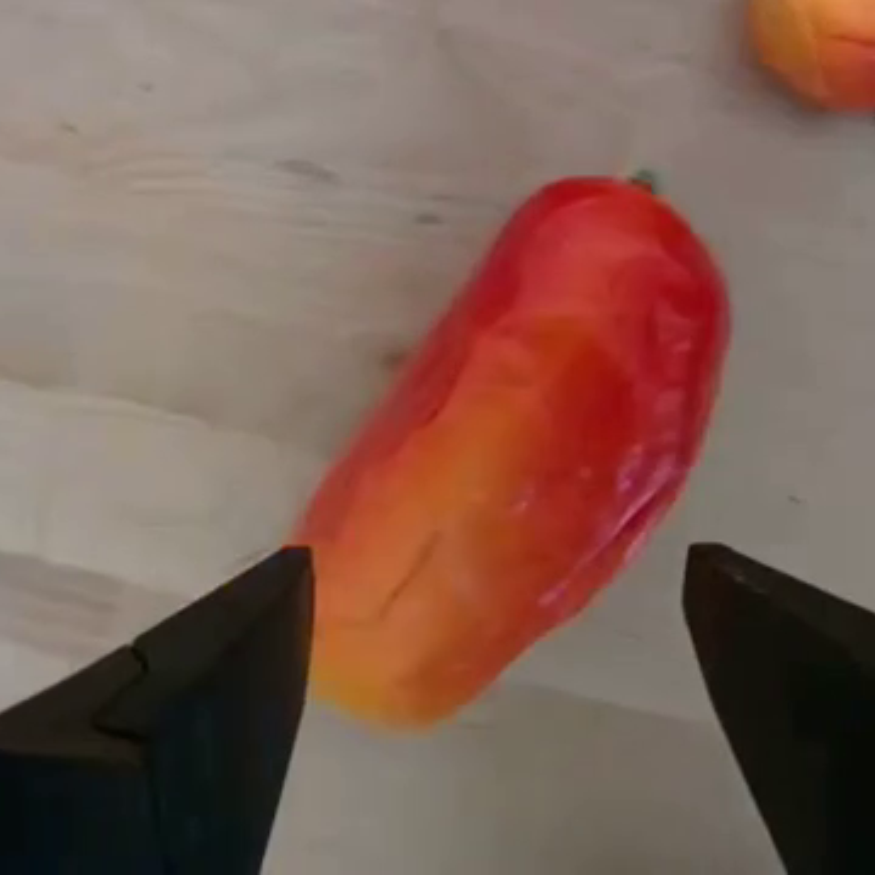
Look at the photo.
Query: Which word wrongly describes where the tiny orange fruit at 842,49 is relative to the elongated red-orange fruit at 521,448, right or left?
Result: left
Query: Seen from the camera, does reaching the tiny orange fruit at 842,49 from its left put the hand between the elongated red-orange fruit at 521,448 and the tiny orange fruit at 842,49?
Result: yes
